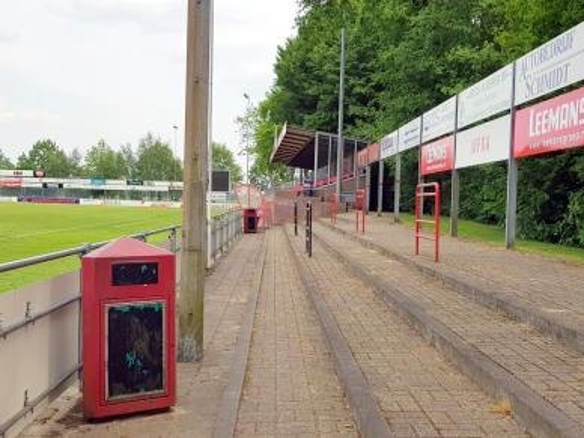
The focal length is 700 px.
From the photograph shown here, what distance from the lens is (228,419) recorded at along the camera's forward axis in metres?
4.50

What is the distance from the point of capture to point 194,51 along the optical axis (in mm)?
6013

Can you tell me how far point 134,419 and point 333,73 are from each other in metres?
42.4

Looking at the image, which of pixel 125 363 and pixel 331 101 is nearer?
pixel 125 363

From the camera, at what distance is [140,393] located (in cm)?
462

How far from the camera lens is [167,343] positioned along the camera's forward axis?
4708 mm

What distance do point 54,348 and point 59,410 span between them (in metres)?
0.43

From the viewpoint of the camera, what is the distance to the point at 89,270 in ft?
14.6

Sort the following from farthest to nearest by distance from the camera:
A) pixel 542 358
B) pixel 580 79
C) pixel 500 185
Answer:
pixel 500 185 → pixel 580 79 → pixel 542 358

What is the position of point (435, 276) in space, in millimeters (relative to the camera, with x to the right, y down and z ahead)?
(1953, 777, 9549)

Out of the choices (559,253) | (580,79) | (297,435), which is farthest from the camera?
(559,253)

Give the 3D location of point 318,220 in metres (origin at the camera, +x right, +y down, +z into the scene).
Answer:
(1.11, 0.06, 29.69)

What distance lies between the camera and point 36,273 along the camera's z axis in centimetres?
1326

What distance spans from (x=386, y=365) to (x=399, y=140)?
19447 millimetres

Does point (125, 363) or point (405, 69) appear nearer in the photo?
point (125, 363)

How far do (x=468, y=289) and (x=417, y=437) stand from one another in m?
4.31

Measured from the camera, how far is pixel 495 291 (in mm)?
7678

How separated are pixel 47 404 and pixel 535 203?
661 inches

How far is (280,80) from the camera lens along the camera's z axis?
173 ft

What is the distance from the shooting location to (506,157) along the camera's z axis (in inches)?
544

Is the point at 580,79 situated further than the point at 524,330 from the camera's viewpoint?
Yes

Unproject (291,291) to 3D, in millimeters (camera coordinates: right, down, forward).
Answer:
(-12, 1150, 11157)

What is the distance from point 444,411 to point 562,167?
1598 cm
